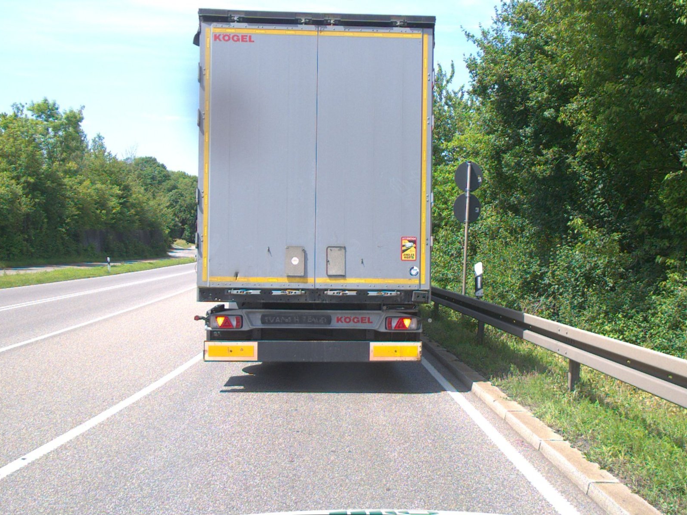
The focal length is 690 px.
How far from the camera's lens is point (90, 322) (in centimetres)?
1436

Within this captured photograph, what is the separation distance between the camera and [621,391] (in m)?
6.71

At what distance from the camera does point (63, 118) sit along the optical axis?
6471 cm

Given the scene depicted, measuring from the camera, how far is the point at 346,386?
26.2 feet

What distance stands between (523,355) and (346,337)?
2.69 m

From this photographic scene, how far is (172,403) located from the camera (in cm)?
694

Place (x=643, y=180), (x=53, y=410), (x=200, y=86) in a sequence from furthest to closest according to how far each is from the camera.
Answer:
(x=643, y=180), (x=200, y=86), (x=53, y=410)

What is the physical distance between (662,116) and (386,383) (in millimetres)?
6540

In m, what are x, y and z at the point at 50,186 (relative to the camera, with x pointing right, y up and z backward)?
(-22.41, 5.17, -53.08)

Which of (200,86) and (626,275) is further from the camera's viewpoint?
(626,275)

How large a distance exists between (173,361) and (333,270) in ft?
10.1

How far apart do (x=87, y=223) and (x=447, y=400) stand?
6645 centimetres

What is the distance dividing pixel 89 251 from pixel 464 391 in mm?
65271

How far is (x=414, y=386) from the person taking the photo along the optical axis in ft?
26.0

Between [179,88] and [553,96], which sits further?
[553,96]

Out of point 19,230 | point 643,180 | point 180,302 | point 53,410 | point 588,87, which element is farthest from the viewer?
point 19,230

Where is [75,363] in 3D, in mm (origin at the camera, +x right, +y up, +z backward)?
(-3579, -1350, -9279)

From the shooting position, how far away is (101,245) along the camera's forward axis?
246ft

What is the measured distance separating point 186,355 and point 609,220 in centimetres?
846

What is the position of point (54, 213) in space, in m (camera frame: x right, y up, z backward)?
(-24.26, 3.47, -58.37)

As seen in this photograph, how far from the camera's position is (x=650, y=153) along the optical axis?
36.7 feet

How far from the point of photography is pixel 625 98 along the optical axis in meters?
11.1

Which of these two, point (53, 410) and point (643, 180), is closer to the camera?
point (53, 410)
